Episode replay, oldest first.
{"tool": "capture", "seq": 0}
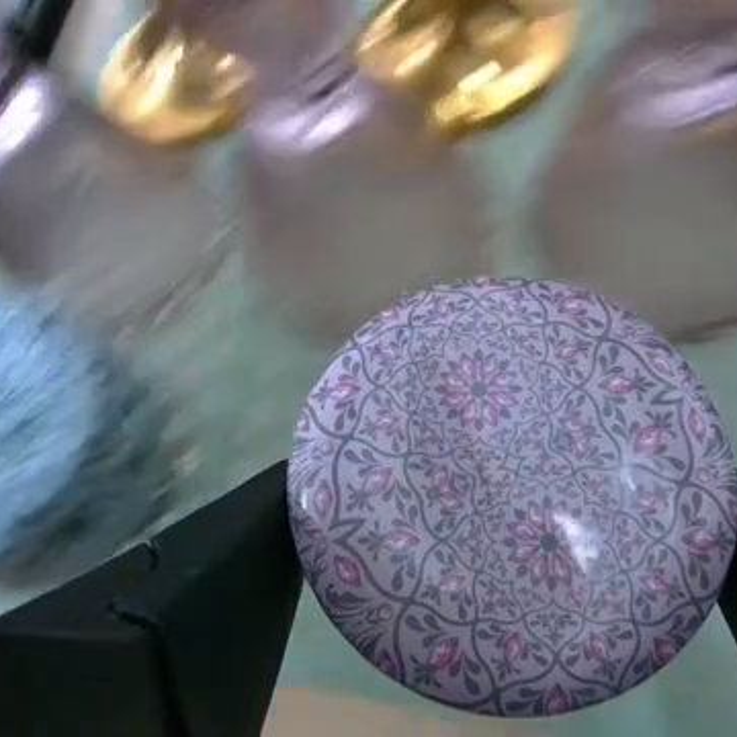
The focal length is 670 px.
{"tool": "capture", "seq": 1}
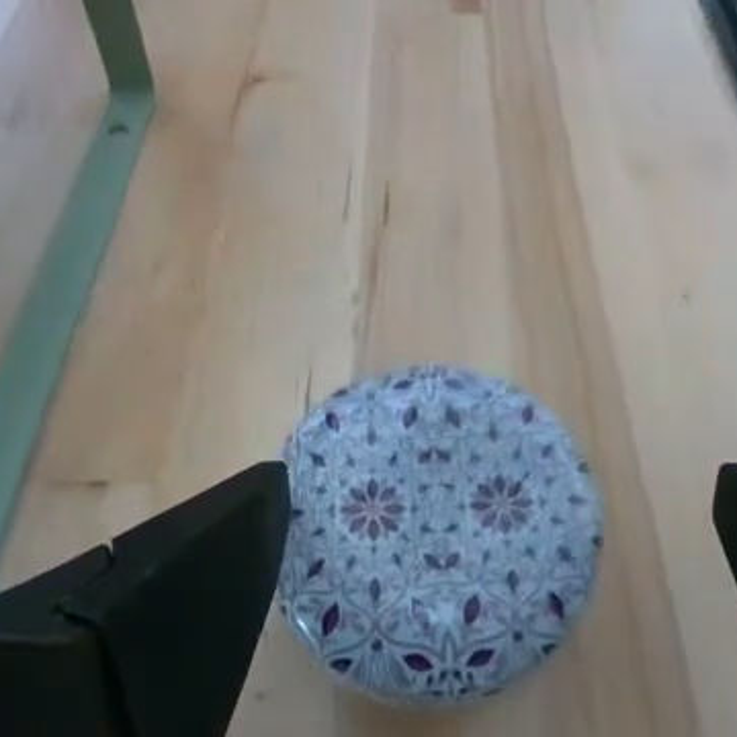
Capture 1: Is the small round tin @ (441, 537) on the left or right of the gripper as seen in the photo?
The small round tin @ (441, 537) lies to the gripper's left.
